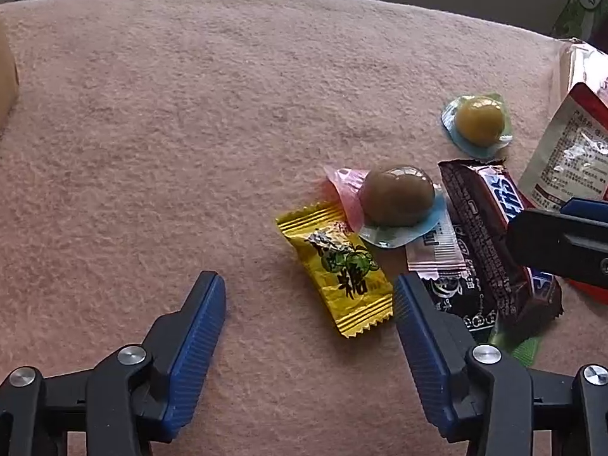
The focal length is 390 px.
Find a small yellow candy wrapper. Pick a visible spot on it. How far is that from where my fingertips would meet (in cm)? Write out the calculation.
Where the fingertips would meet: at (308, 280), depth ≈ 13.1 cm
Small yellow candy wrapper: at (342, 268), depth ≈ 12.6 cm
Ahead = object depth - fingertip depth = 12.6 - 13.1 = -0.5 cm
Right of the fingertips ≈ 1.1 cm
Down from the fingertips ≈ -0.5 cm
Total distance = √(ahead² + right² + down²) = √((-0.5)² + 1.1² + (-0.5)²) = 1.3 cm
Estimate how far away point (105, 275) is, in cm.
11.7
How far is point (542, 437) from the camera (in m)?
0.102
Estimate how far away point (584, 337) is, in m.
0.129
